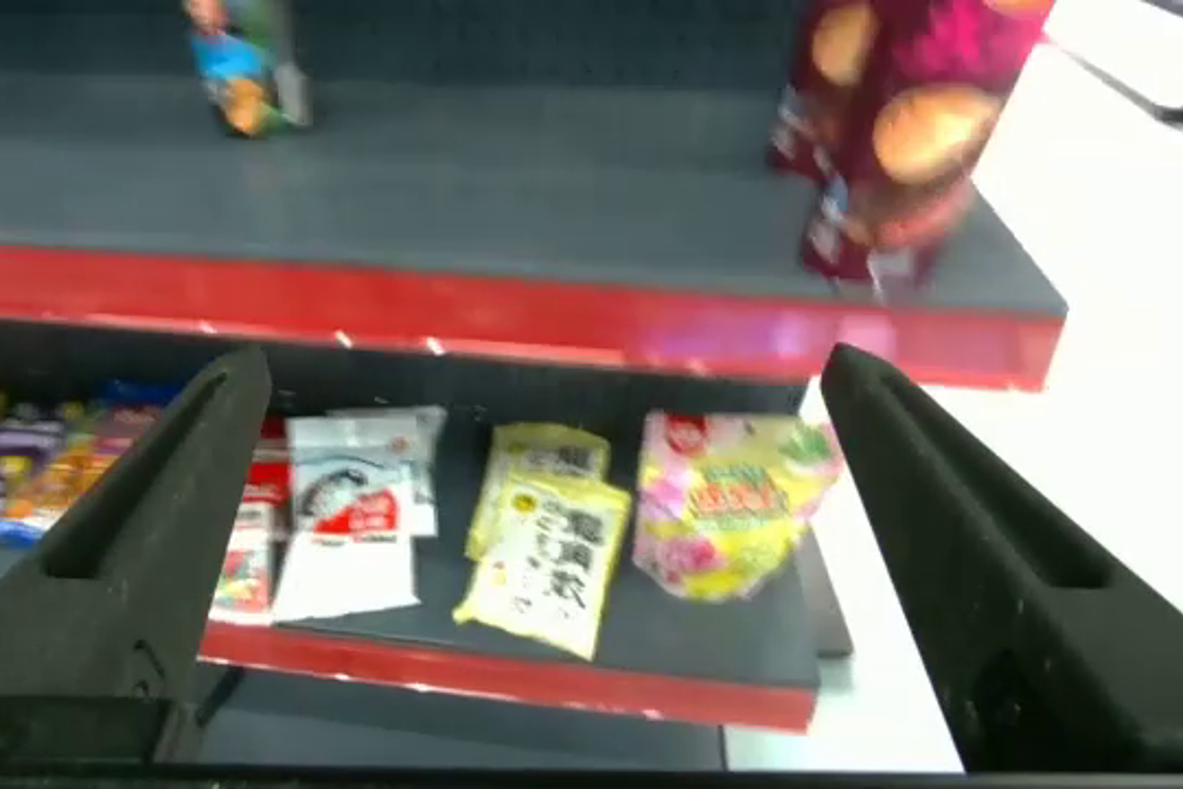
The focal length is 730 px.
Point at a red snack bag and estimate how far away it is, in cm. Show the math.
Position in the image: (954, 44)
Edges: (853, 102), (978, 154)
Apparent size = sqrt((978 - 853)^2 + (154 - 102)^2) = 135 px
Physical size ≈ 5.6 cm
Distance from the camera = focal length * physical size / apparent size = 730 * 5.6 / 135 = 30.3 cm
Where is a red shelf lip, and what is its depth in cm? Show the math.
Position in the image: (261, 299)
Edges: (419, 351), (425, 274)
Apparent size = sqrt((425 - 419)^2 + (351 - 274)^2) = 77 px
Physical size ≈ 4.0 cm
Distance from the camera = focal length * physical size / apparent size = 730 * 4.0 / 77 = 37.9 cm
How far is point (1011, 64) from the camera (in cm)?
28.5
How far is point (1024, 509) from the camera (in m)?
0.086
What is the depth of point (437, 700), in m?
1.053
